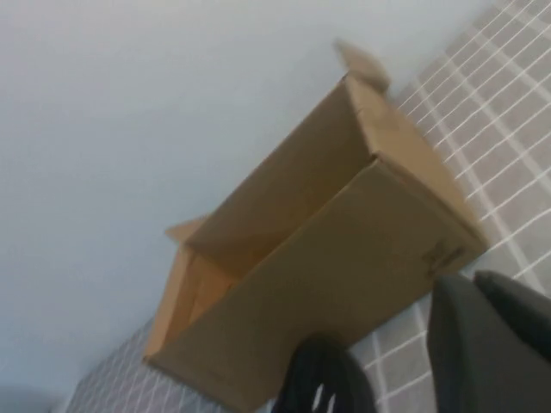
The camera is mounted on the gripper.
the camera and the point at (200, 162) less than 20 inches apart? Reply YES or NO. NO
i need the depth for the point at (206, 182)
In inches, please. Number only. 33.2
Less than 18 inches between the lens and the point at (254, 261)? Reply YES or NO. NO
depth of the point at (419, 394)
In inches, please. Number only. 15.0
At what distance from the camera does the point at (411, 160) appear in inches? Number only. 16.4
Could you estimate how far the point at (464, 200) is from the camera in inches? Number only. 18.2
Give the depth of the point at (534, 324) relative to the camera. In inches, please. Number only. 3.6
